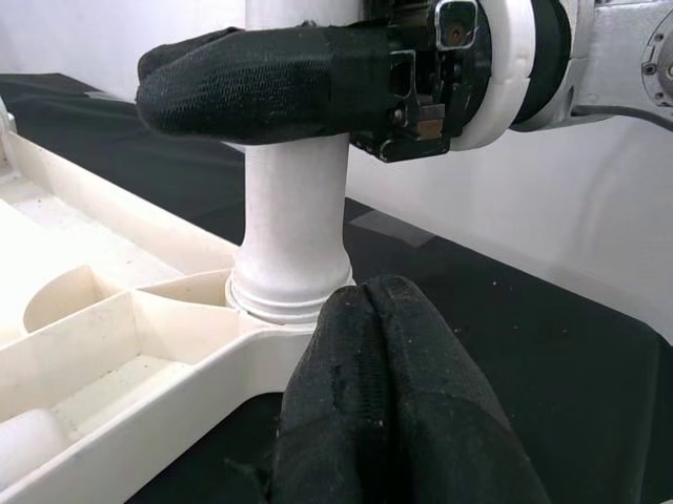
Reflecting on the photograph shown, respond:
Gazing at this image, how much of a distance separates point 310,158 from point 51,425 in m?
0.14

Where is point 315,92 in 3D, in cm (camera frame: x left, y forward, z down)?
(0.6, 10.8, -4.1)

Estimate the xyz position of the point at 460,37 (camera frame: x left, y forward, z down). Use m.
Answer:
(-0.034, 0.119, -0.060)

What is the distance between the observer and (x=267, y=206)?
0.17m

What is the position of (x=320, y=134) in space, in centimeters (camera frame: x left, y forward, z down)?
(0.5, 12.0, -3.3)

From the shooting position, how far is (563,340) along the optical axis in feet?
0.91

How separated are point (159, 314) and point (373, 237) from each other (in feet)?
0.68

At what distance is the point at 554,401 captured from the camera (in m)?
0.23

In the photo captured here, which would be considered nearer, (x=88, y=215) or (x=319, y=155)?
(x=319, y=155)

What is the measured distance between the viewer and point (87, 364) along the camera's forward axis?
19.7cm

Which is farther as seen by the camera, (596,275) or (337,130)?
(596,275)

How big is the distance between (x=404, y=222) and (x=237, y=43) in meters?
0.31

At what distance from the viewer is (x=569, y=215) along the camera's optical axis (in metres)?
0.34

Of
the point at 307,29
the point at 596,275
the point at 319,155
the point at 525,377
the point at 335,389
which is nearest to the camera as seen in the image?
the point at 335,389

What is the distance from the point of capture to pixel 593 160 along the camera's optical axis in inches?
12.35

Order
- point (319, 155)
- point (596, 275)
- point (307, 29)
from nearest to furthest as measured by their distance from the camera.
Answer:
1. point (307, 29)
2. point (319, 155)
3. point (596, 275)

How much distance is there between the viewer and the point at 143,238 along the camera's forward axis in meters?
0.30

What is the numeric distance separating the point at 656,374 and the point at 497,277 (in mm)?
114

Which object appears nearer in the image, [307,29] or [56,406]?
[307,29]

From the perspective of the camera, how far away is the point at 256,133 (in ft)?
0.36

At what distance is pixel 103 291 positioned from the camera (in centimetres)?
22.1
